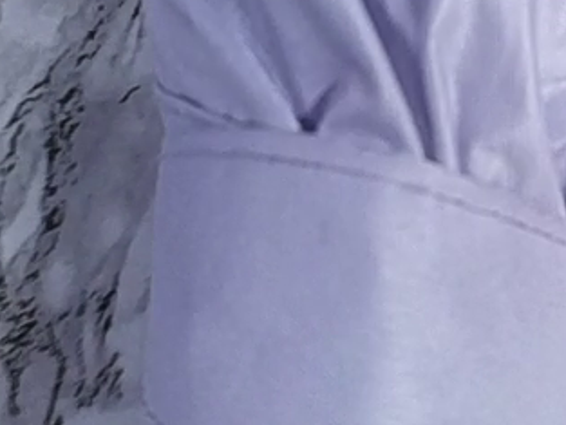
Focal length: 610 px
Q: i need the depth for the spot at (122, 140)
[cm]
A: 12.2 cm
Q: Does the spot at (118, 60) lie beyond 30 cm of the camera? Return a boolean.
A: False
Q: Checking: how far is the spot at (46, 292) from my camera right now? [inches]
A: 4.5 in
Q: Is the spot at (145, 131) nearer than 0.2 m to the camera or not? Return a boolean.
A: True
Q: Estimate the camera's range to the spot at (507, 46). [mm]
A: 48 mm
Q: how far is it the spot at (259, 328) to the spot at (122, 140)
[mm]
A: 82 mm
